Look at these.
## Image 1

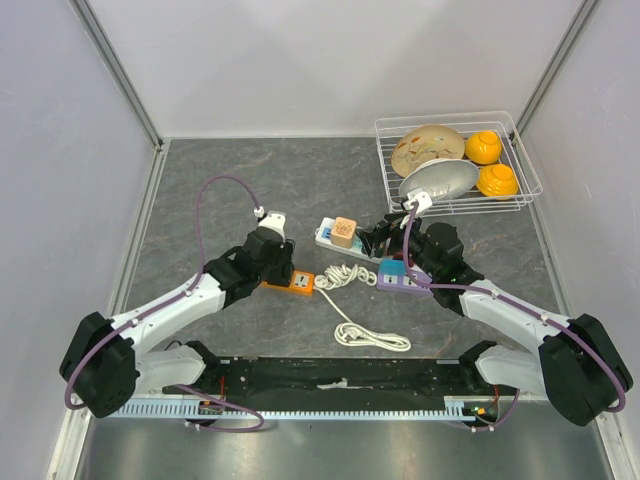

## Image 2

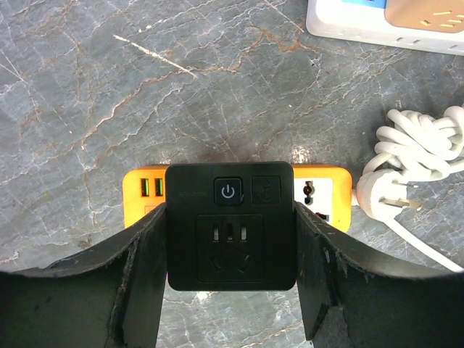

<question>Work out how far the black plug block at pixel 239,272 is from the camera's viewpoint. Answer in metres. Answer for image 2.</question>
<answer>0.128 m</answer>
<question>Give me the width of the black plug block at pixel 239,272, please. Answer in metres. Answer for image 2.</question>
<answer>0.058 m</answer>
